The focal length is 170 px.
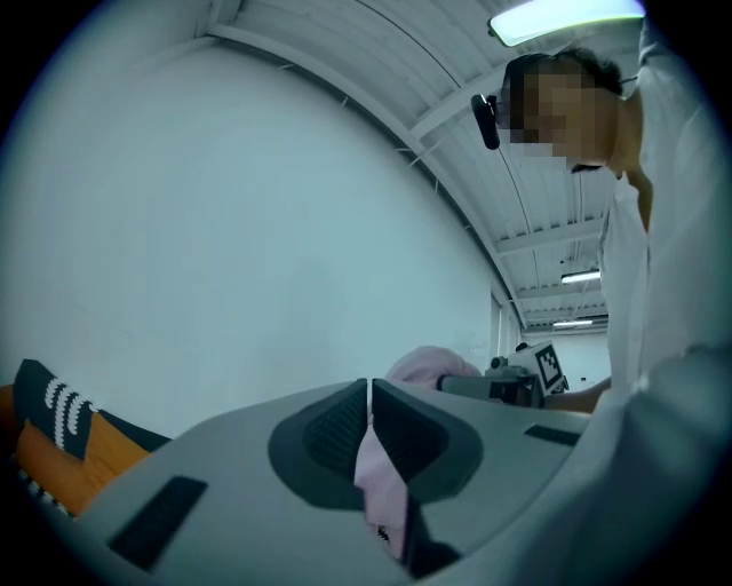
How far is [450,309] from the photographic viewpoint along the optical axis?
1240 mm

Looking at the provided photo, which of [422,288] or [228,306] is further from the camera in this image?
[422,288]

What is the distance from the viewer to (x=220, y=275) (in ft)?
1.457

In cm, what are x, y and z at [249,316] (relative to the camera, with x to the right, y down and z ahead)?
(-37.3, 7.7, 48.9)

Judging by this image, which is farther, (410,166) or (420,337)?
(410,166)

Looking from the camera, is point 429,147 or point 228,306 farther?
point 429,147

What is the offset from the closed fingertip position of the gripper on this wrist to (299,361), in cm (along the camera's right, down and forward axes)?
(-24.4, 18.7, 44.9)

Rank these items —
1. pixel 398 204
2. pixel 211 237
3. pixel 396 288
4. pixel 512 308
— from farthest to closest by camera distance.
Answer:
1. pixel 512 308
2. pixel 398 204
3. pixel 396 288
4. pixel 211 237

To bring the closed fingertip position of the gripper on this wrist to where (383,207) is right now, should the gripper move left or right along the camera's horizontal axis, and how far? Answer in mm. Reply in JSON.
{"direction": "right", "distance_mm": 92}

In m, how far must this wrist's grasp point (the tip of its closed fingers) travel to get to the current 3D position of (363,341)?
0.643

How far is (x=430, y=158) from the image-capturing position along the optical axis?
1.108 meters

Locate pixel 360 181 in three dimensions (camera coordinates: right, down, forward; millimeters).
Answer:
(-31, -614, 857)

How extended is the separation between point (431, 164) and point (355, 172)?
0.758 m

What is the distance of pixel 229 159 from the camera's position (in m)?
0.458

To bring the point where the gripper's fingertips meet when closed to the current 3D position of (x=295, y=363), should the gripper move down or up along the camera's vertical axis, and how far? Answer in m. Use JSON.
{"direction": "down", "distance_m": 0.194}

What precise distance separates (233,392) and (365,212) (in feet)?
3.070

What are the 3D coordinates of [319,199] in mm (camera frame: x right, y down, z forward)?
(-206, -410, 694)

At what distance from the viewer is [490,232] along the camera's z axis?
1.848m

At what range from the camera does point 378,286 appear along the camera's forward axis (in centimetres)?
82.5

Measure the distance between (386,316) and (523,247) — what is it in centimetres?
211.8

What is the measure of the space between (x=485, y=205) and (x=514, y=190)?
33.9 centimetres

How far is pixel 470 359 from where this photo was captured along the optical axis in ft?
3.406

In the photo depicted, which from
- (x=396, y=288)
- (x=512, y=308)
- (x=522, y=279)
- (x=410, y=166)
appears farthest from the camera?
(x=512, y=308)

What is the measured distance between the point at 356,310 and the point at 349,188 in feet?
2.026

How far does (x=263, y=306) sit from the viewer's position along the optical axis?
519mm

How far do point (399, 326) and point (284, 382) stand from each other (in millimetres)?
597

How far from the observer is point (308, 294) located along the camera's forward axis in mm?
618
